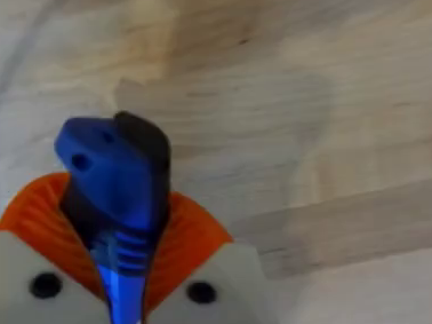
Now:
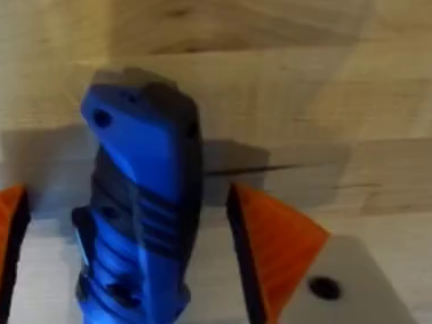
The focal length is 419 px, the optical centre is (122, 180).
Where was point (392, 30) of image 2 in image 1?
[237, 137]
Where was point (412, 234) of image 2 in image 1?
[339, 288]
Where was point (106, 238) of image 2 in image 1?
hidden
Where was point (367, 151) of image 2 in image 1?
[262, 223]
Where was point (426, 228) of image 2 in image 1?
[350, 281]
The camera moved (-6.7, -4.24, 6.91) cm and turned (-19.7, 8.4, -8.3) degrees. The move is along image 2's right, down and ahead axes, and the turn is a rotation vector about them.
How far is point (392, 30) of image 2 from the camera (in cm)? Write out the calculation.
Match in image 1: (237, 137)
Lens distortion: small
Without the rotation = (237, 137) rotated by (19.7, -8.4, 8.3) degrees = (196, -2)
Disparity in x = 196 - 392 = -196 px
Pixels from centre = 196 - 122 = 74 px
Depth = (focal length * move right - pixels from centre * move ahead) / disparity = (419 * (-6.7) - 74 * 6.91) / (-196) = (-2807.3 - 511.34) / (-196) = -3318.64 / (-196) = 16.9 cm
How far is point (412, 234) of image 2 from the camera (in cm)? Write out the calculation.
Match in image 1: (339, 288)
Lens distortion: small
Without the rotation = (339, 288) rotated by (19.7, -8.4, 8.3) degrees = (254, 163)
Disparity in x = 254 - 412 = -158 px
Pixels from centre = 254 - 122 = 132 px
Depth = (focal length * move right - pixels from centre * move ahead) / disparity = (419 * (-6.7) - 132 * 6.91) / (-158) = (-2807.3 - 912.12) / (-158) = -3719.42 / (-158) = 23.5 cm
